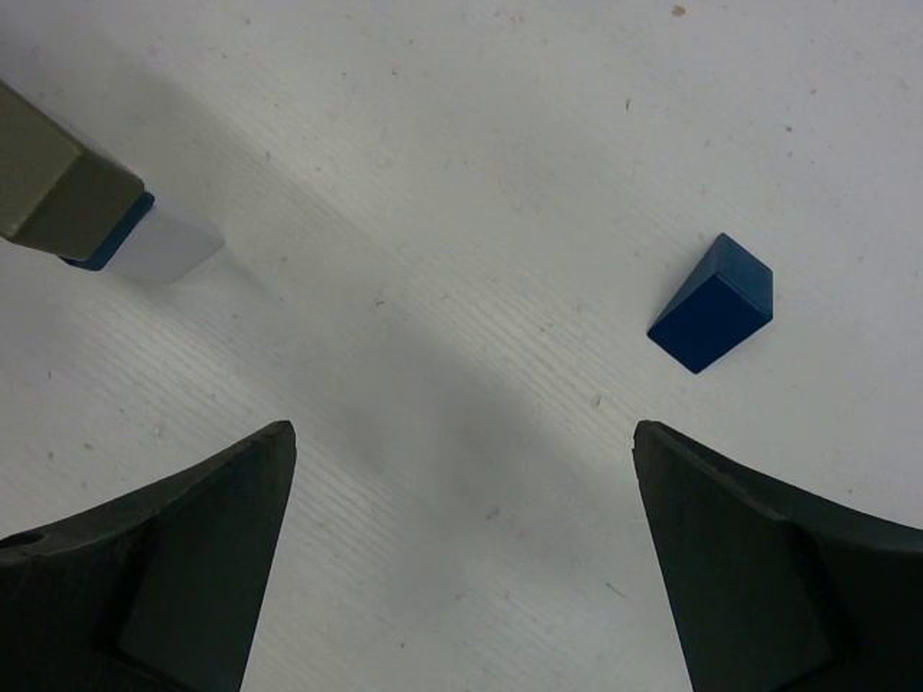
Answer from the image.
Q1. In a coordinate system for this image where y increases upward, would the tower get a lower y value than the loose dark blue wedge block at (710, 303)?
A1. No

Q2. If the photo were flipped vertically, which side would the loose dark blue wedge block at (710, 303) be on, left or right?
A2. Right

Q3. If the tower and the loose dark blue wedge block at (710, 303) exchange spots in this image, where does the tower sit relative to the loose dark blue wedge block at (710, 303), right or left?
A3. Right

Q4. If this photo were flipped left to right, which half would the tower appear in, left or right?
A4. Right

